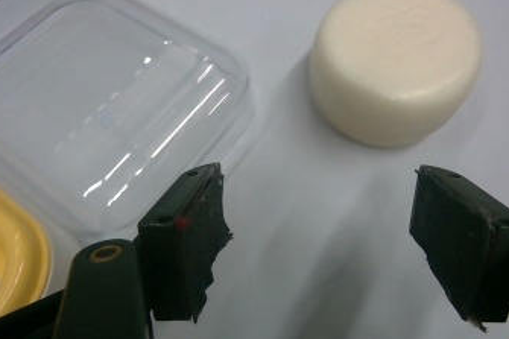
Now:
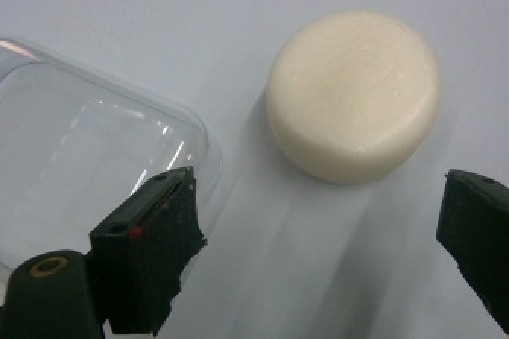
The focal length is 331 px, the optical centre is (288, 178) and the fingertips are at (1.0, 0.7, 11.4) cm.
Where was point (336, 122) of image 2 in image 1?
[380, 69]
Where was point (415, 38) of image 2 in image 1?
[463, 12]
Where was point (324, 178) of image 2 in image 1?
[352, 135]
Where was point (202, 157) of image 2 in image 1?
[239, 98]
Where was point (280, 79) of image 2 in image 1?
[331, 26]
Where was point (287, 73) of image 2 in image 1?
[339, 22]
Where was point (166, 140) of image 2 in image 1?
[207, 77]
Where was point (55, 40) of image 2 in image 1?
out of view
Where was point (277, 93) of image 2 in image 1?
[327, 36]
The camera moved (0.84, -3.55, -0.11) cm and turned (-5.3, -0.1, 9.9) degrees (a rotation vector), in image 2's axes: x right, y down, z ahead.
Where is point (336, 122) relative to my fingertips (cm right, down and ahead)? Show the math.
In image 1: (380, 69)
Lens distortion: small
Corrected for the turn = (380, 69) rotated by (5.3, 0.1, -9.9) degrees = (361, 19)
Shift in y = 19 − 122 = -103 px
Pixels from centre = 19 − 178 = -159 px
Depth = (focal length × move down − pixels from centre × move ahead) ÷ shift = (331 × (-3.55) − (-159) × (-0.11)) ÷ (-103) = (-1175.05 − 17.49) ÷ (-103) = -1192.54 ÷ (-103) = 11.6 cm
Right of the camera = (x − centre x) × depth ÷ focal length = (336 − 288) × 11.6 ÷ 331 = 1.7 cm
Down from the camera = (y − centre y) × depth ÷ focal length = (122 − 178) × 11.6 ÷ 331 = -2.0 cm
Offset = (right, down, depth) − fingertips = (1.7, -2.0, 11.6) − (1.0, 0.7, 11.4) = (0.7, -2.7, 0.2) cm
If I closed now, would that point be between the fingertips? no
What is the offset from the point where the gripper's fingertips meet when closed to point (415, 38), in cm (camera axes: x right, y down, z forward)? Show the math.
In image 1: (463, 12)
Lens distortion: small
Corrected for the turn = (463, 12) rotated by (5.3, 0.1, -9.9) degrees = (438, -58)
Shift in y = -58 − 38 = -96 px
Pixels from centre = -58 − 178 = -236 px
Depth = (focal length × move down − pixels from centre × move ahead) ÷ shift = (331 × (-3.55) − (-236) × (-0.11)) ÷ (-96) = (-1175.05 − 25.96) ÷ (-96) = -1201.01 ÷ (-96) = 12.5 cm
Right of the camera = (x − centre x) × depth ÷ focal length = (415 − 288) × 12.5 ÷ 331 = 4.8 cm
Down from the camera = (y − centre y) × depth ÷ focal length = (38 − 178) × 12.5 ÷ 331 = -5.3 cm
Offset = (right, down, depth) − fingertips = (4.8, -5.3, 12.5) − (1.0, 0.7, 11.4) = (3.8, -6.0, 1.1) cm
If I closed now, would that point be between the fingertips? no
